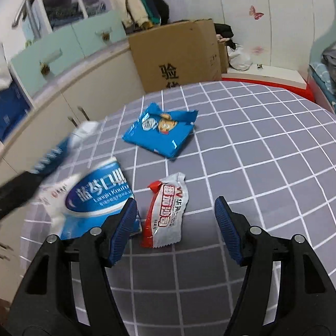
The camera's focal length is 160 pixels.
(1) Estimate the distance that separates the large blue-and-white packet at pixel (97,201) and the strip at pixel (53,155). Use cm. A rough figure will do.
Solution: 17 centimetres
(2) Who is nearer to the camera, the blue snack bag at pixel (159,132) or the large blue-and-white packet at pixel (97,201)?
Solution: The large blue-and-white packet
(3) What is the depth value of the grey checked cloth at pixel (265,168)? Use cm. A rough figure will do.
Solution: 14 centimetres
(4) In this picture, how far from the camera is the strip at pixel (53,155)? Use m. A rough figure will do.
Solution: 0.23 metres
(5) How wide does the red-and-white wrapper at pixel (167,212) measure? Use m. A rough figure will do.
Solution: 0.03 metres
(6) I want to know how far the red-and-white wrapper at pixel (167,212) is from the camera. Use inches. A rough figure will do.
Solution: 5 inches
